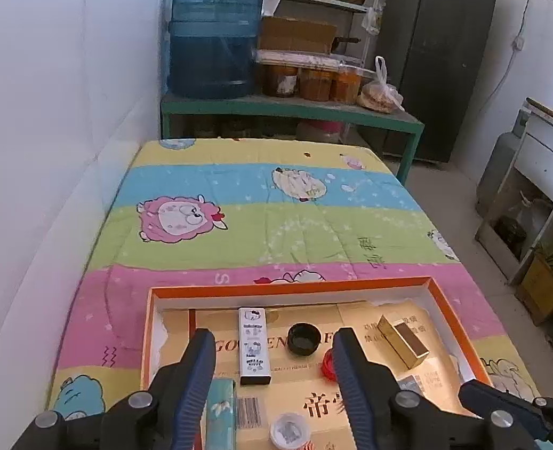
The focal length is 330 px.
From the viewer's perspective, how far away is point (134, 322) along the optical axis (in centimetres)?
28.3

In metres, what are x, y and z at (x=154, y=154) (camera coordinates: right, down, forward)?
(-0.228, -0.136, 0.577)

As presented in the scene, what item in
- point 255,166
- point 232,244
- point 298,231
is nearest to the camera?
point 232,244

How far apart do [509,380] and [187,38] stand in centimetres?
99.1

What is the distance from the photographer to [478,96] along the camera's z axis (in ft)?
6.077

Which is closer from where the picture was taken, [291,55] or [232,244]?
[232,244]

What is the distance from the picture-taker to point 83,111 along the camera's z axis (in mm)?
329

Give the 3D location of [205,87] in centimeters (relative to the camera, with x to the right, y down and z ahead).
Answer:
(-19.7, -38.6, 84.3)

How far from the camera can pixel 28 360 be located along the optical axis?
0.636 ft

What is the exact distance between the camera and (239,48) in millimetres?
830

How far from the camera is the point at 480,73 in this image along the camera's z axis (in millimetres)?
1787

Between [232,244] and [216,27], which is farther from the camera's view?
[216,27]

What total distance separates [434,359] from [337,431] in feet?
0.427

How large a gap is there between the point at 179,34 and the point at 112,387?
2.836 ft

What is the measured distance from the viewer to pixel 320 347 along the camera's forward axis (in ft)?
0.940

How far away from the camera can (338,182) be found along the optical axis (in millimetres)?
558

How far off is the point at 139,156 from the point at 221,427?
1.653 ft

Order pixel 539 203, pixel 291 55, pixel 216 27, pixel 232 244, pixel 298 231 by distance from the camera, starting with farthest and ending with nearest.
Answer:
pixel 539 203 > pixel 291 55 > pixel 216 27 > pixel 298 231 > pixel 232 244

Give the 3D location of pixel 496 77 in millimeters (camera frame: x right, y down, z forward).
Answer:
(1460, -1023, 1671)

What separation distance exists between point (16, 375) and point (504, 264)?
1.644 metres

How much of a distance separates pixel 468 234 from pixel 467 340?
1.439 metres

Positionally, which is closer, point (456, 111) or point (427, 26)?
point (427, 26)

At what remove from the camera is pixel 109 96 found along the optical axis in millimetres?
410
